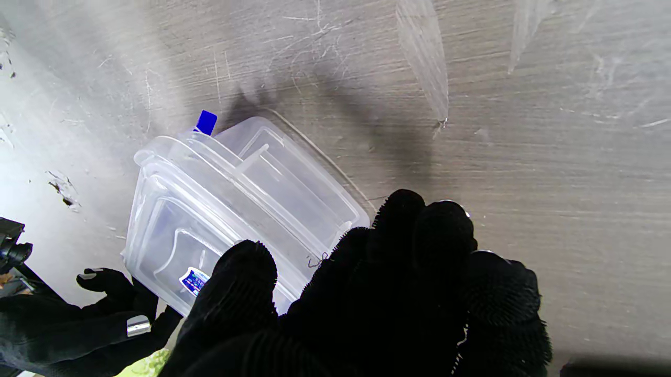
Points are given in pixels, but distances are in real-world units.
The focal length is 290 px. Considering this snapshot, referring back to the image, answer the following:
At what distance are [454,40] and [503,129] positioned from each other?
5.2cm

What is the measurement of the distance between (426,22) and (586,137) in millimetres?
95

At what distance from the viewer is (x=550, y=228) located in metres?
0.17

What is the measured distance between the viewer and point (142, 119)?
0.808 ft

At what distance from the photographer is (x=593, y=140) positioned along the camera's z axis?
137 millimetres

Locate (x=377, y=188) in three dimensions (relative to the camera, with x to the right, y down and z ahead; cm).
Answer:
(3.5, -0.8, 20.0)

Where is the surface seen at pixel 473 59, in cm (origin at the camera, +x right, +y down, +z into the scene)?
(6.9, -6.7, 13.5)

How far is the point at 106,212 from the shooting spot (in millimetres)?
386

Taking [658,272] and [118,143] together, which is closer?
[658,272]

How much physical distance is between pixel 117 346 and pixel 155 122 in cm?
19.3

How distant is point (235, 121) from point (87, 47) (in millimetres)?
132

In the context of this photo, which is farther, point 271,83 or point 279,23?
point 271,83

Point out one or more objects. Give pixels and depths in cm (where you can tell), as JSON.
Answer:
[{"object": "lid", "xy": [241, 203]}, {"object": "blue clip", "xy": [206, 121], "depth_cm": 21.4}]

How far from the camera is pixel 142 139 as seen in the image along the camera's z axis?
0.864 ft

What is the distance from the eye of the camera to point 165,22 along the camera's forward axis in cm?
18.2

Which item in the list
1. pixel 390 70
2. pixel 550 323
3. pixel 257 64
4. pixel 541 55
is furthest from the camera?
pixel 550 323

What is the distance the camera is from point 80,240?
48.4 cm

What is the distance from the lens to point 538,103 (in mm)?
136
